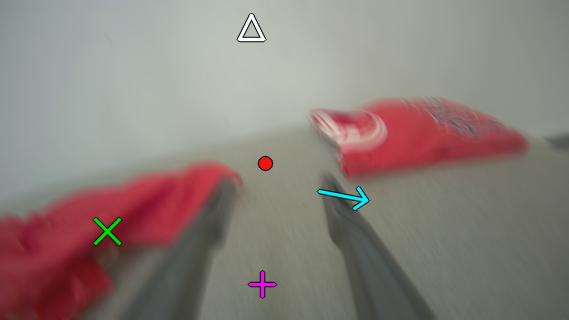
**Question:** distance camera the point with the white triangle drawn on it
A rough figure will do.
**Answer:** 480 millimetres

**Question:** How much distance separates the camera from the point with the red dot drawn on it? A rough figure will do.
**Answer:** 320 millimetres

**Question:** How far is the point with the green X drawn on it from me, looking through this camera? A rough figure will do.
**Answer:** 184 millimetres

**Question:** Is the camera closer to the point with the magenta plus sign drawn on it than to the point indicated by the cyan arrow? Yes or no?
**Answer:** Yes

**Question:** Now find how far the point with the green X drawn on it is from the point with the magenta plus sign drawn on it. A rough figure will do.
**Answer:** 141 millimetres

